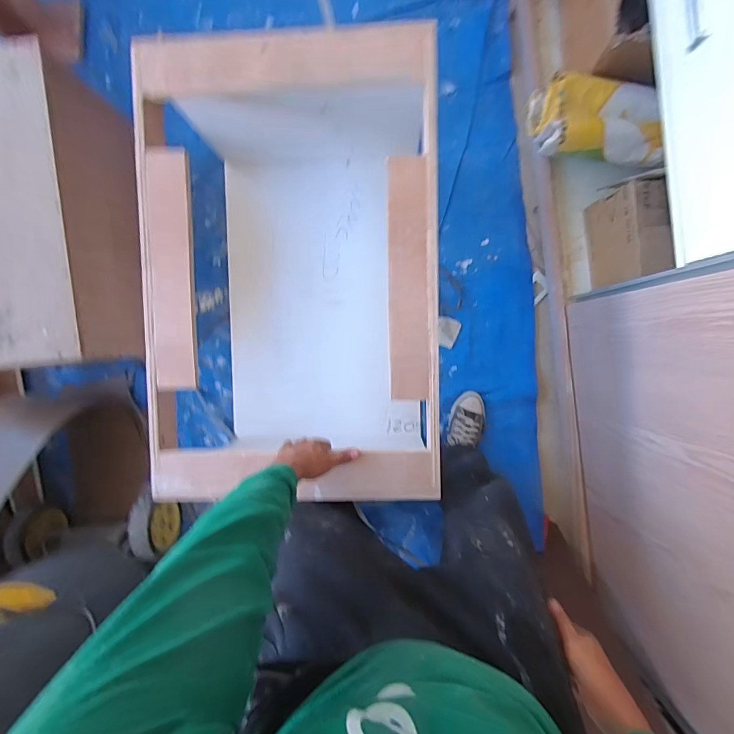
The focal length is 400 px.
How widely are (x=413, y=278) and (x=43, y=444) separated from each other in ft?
3.609

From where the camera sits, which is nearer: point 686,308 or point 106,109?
point 686,308

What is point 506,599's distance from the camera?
0.569 m

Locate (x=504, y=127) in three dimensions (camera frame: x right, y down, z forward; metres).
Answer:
(0.407, -0.706, 1.188)

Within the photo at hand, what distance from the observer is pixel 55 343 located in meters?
0.886

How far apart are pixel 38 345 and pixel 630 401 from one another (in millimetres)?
1289

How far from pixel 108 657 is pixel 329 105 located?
3.930 feet

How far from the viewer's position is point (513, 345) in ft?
4.061

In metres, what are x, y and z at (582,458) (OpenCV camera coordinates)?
(0.610, 0.258, 1.139)

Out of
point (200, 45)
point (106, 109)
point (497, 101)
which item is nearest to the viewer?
point (200, 45)

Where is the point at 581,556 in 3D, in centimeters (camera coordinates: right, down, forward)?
(62.3, 55.1, 117.2)

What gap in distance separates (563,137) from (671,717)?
130.9 cm

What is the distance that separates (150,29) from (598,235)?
1.387 m

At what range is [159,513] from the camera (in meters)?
1.195

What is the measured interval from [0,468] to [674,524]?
1.523m

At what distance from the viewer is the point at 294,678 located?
0.431 meters

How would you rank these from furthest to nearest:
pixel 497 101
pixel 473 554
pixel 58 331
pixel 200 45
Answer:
pixel 497 101, pixel 58 331, pixel 200 45, pixel 473 554

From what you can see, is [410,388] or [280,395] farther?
[280,395]

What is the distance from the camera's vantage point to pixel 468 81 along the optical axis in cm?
117.0

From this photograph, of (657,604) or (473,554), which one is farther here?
(657,604)

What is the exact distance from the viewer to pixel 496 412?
1.256 metres

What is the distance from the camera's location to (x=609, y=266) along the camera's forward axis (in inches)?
40.82

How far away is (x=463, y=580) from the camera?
0.594 metres
